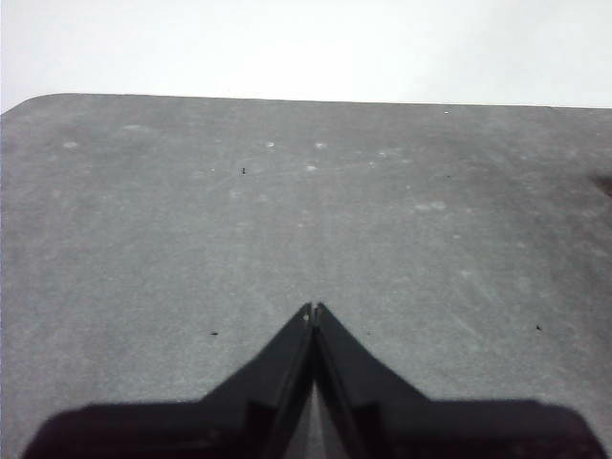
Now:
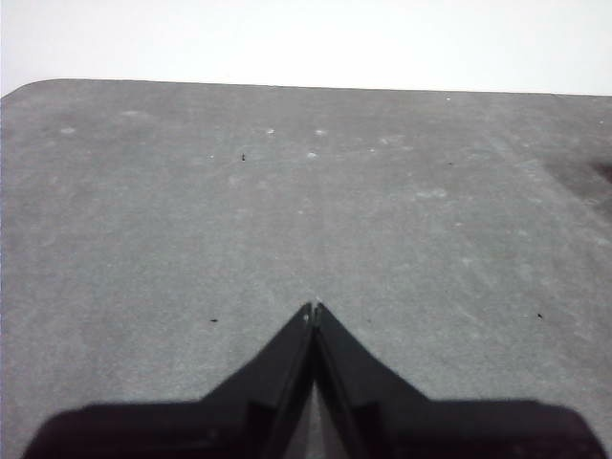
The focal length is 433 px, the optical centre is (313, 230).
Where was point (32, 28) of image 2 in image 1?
[36, 43]
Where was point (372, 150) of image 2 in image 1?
[371, 163]
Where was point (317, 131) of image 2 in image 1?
[317, 144]
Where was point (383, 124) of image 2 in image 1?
[382, 137]
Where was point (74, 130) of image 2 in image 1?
[76, 144]
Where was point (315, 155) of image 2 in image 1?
[314, 168]
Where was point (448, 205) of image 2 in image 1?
[447, 217]
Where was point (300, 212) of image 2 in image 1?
[300, 225]
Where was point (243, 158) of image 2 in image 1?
[243, 171]
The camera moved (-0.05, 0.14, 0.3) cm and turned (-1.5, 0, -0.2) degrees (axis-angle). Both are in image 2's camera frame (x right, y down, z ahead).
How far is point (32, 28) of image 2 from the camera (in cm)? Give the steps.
Match in image 1: (36, 43)
Lens distortion: small
Without the rotation = (36, 43) rotated by (1.5, 0, 0.2) degrees = (33, 28)
Shift in x = 33 - 32 = 1 px, too small to triangulate
Depth by eye: about 64.1 cm
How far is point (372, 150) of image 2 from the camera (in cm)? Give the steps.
Match in image 1: (371, 163)
Lens distortion: small
Without the rotation = (371, 163) rotated by (1.5, 0, 0.2) degrees = (372, 152)
Shift in y = 152 - 150 = 2 px, too small to triangulate
Depth by eye: about 51.4 cm
